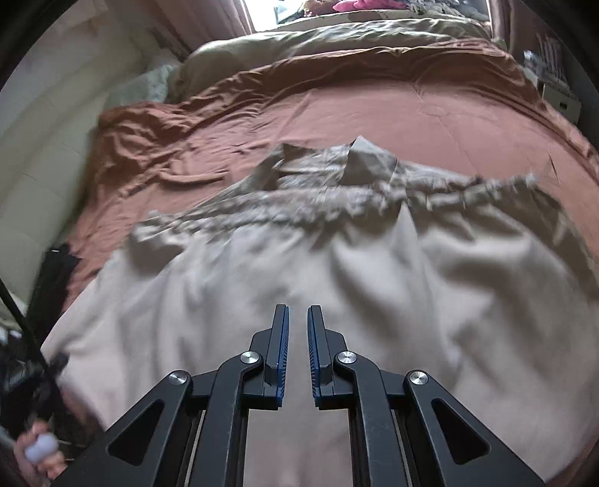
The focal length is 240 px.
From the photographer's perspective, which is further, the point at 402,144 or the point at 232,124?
the point at 232,124

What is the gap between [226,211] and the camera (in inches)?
13.16

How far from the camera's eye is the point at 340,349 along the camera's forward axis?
0.261 ft

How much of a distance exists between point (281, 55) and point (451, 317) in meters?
0.995

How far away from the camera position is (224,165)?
0.486 metres

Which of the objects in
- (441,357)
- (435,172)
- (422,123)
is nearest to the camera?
(441,357)

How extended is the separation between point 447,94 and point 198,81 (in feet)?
2.903

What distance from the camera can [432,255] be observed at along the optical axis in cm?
20.3

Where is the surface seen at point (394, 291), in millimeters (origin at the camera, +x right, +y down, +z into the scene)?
(80, 40, 187)

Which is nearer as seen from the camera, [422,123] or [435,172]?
[435,172]

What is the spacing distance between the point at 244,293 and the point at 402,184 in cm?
21.4

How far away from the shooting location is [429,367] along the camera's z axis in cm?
14.4

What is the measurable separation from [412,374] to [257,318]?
0.162 m

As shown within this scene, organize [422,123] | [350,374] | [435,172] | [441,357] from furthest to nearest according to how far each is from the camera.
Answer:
1. [422,123]
2. [435,172]
3. [441,357]
4. [350,374]

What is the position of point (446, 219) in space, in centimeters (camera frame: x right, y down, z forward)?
(15.7, -2.6, 22.0)

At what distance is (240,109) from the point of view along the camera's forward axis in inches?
24.69

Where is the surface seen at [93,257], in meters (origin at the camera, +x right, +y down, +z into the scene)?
(-0.549, 0.033, 0.462)

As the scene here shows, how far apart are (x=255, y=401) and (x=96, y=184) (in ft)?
3.107

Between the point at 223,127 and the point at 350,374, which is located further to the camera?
the point at 223,127

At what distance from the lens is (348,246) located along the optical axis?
233 millimetres

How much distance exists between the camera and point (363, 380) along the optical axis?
2.40 inches

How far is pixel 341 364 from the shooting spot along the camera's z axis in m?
0.070

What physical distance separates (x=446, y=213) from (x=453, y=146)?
185mm
